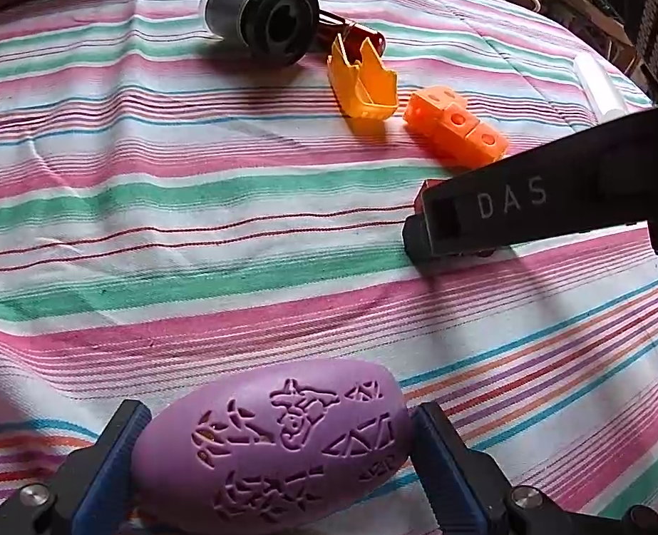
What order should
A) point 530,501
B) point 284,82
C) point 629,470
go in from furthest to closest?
point 284,82 > point 629,470 > point 530,501

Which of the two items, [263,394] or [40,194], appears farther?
[40,194]

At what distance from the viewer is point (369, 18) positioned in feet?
1.100

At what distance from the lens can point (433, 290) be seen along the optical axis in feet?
0.564

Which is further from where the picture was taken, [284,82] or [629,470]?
[284,82]

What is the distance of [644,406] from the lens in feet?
0.527

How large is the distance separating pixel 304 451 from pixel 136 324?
7.3cm

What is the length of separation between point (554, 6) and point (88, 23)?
1.713m

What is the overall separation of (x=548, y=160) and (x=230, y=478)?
9.7cm

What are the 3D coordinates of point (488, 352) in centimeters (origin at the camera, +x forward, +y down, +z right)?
(16.0, 3.2, 6.2)

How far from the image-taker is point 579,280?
20.0 centimetres

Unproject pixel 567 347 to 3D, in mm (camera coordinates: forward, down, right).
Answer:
(171, 33, 106)

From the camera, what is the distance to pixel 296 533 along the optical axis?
105 mm

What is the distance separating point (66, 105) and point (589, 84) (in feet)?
1.503

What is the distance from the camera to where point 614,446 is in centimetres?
14.5

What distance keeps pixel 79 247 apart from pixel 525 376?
178mm

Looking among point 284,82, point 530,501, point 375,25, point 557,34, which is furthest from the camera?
point 557,34

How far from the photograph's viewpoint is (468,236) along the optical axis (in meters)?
0.109

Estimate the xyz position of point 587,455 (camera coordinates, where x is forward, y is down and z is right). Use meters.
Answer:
(0.140, 0.071, 0.105)

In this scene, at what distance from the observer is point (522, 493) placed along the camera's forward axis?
0.074m

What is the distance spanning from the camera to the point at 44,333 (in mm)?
120

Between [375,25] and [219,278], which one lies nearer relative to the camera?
[219,278]

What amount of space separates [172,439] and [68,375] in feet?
0.166
